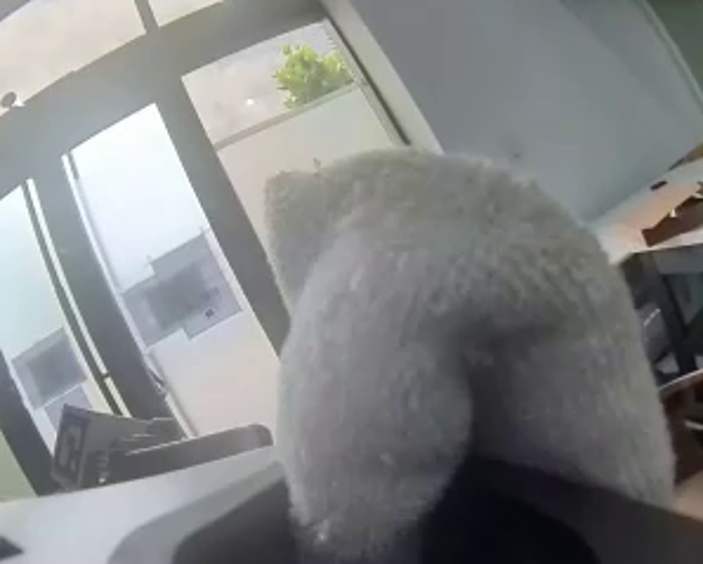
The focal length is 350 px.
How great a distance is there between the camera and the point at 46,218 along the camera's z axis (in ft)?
4.897

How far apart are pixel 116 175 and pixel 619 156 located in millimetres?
2665

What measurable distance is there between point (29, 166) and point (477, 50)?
2.418 meters

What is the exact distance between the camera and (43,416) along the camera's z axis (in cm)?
146.0

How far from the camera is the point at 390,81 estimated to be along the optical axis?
1.553 metres

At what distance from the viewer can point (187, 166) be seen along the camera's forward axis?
1627mm

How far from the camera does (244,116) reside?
1715 mm

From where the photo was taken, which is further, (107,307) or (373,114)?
(373,114)

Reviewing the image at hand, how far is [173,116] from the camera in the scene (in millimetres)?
1622

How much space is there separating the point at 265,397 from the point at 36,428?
4.175 ft

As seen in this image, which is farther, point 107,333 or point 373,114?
point 373,114

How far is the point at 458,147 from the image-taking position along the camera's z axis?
58.56 inches

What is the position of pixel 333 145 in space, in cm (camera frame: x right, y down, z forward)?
(-9.3, -71.1, 177.5)

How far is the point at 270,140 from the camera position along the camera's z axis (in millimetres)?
1730

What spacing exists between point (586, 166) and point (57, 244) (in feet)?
8.914

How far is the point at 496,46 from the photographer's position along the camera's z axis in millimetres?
1548

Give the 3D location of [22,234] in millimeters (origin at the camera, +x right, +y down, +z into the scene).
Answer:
(-1728, -234, 1474)

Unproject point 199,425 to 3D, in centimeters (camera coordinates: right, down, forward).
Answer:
(-72.9, 69.5, 158.2)

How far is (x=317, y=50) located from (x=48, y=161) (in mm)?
1592

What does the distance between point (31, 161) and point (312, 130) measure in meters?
1.542
